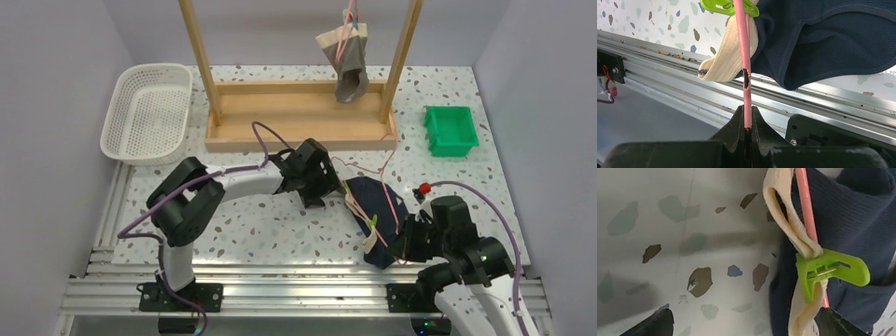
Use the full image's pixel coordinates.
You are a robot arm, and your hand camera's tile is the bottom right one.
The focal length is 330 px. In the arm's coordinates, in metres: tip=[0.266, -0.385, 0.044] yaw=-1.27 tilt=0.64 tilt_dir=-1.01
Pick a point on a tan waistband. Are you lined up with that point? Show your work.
Tan waistband: at (784, 215)
Spot straight below the gripper: (711, 275)
Offset right in the image ≈ 0.023 m
Offset up in the image ≈ 0.041 m
Image right, in the arm's axes = (cos(yaw), sin(yaw)) = (cos(-1.27), sin(-1.27)) = (0.296, -0.955)
Image up, in the arm's axes = (-sin(yaw), cos(yaw)) = (0.955, 0.296)
Move = offset right × image right + offset up × image up = 0.023 × (0.296, -0.955) + 0.041 × (0.955, 0.296) = (0.046, -0.010) m
Goal = tip + move = (0.266, -0.385) + (0.046, -0.010) = (0.312, -0.395) m
Length of the move = √(0.046² + (-0.010)²) = 0.047 m
Lined up (within 0.02 m)? 0.047 ≥ 0.02, so no
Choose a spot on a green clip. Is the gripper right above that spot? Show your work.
Green clip: at (830, 272)
Spot straight below the gripper: (711, 275)
Offset right in the image ≈ 0.032 m
Offset up in the image ≈ 0.021 m
Image right, in the arm's axes = (cos(yaw), sin(yaw)) = (cos(-1.27), sin(-1.27)) = (0.296, -0.955)
Image up, in the arm's axes = (-sin(yaw), cos(yaw)) = (0.955, 0.296)
Move = offset right × image right + offset up × image up = 0.032 × (0.296, -0.955) + 0.021 × (0.955, 0.296) = (0.030, -0.024) m
Goal = tip + move = (0.266, -0.385) + (0.030, -0.024) = (0.296, -0.409) m
Length of the move = √(0.030² + (-0.024)²) = 0.038 m
Lined up (within 0.02 m)? 0.038 ≥ 0.02, so no
